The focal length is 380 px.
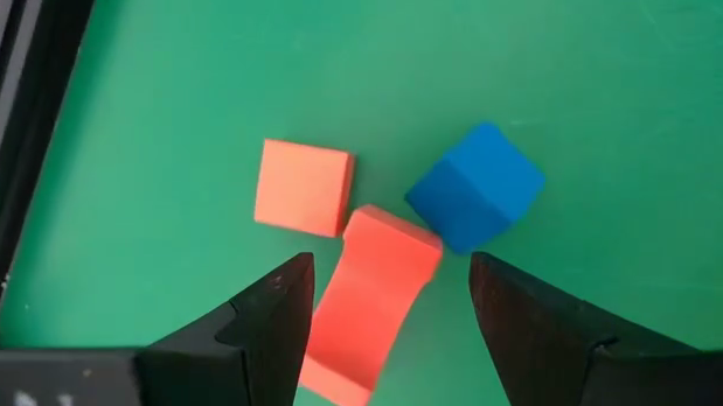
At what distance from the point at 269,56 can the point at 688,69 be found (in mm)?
136

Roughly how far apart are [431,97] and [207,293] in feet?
0.37

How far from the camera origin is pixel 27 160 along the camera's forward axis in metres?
0.16

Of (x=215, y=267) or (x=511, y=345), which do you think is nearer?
(x=511, y=345)

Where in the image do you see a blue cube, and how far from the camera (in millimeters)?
(475, 188), 118 millimeters

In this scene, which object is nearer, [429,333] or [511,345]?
[511,345]

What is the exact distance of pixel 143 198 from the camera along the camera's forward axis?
151mm

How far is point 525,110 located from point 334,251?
3.22 inches

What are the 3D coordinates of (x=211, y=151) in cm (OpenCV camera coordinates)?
(-5.7, -2.0, 14.4)

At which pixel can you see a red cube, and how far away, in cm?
[303,188], 12.9 cm

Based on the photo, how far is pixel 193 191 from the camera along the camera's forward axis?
14.6 cm

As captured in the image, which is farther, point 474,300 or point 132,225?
point 132,225

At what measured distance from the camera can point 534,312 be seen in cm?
7.6

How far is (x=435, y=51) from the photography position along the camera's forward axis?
128 millimetres

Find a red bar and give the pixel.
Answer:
(370, 303)

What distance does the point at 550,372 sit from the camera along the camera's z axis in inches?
2.78

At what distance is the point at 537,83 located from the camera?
0.12 metres

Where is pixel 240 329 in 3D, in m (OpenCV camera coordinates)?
(-0.021, 0.022, 0.064)

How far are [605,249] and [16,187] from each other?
231mm

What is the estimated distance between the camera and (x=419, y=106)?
130mm
